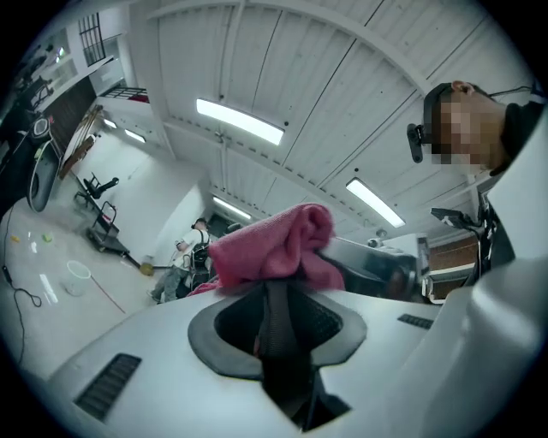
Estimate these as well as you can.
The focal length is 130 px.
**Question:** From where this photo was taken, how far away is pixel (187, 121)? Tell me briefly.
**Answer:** The z-distance from the camera to pixel (187, 121) is 1.983 meters.

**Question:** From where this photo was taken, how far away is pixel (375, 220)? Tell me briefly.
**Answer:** The z-distance from the camera to pixel (375, 220) is 2.399 meters.

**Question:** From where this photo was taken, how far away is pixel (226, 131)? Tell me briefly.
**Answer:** The z-distance from the camera to pixel (226, 131) is 1.983 meters.

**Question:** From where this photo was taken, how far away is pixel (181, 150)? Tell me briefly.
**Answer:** The z-distance from the camera to pixel (181, 150) is 2.781 meters.

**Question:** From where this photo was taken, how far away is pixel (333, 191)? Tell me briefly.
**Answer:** The z-distance from the camera to pixel (333, 191) is 2.289 meters.

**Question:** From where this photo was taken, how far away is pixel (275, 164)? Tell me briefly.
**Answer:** The z-distance from the camera to pixel (275, 164) is 2.228 meters.

